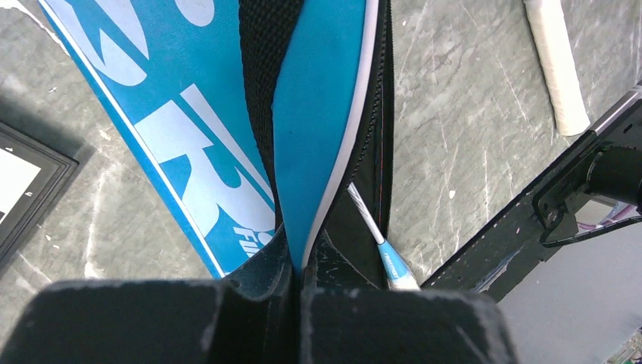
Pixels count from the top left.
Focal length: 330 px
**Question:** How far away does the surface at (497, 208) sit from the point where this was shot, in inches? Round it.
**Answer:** Around 15 inches.

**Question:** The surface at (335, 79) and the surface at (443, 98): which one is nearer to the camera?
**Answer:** The surface at (335, 79).

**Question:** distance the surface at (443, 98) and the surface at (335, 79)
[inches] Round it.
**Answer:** Around 10 inches.

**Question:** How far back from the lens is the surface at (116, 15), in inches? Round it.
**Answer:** Around 8 inches.

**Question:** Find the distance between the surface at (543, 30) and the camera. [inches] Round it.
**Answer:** Around 12 inches.

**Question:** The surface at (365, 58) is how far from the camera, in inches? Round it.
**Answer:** Around 3 inches.

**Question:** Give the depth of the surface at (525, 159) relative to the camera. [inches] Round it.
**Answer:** Around 15 inches.

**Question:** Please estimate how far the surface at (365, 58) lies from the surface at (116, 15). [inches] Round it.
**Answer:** Around 8 inches.

